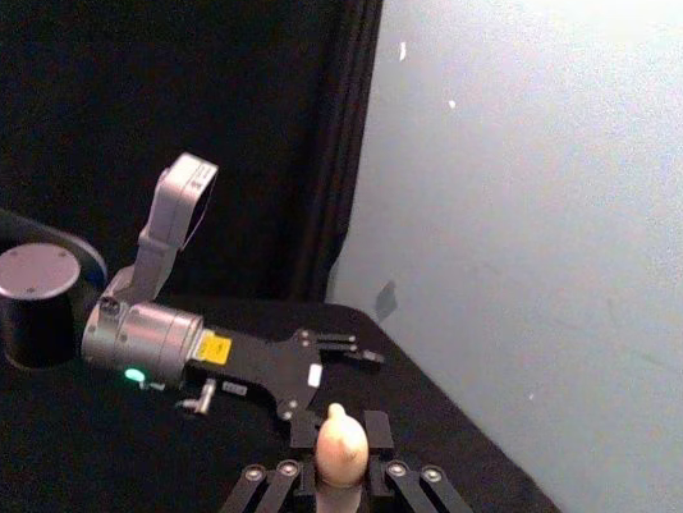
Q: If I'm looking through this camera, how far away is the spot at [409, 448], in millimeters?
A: Depth: 548 millimeters.
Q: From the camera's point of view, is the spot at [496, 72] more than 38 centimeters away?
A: Yes
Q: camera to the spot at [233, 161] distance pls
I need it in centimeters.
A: Looks like 93.2 centimeters.
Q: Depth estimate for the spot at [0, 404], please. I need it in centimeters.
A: Close to 46.2 centimeters.
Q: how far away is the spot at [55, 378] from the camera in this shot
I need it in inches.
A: 20.6 inches from the camera.
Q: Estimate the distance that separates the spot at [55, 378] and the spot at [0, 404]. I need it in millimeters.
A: About 64 millimeters.
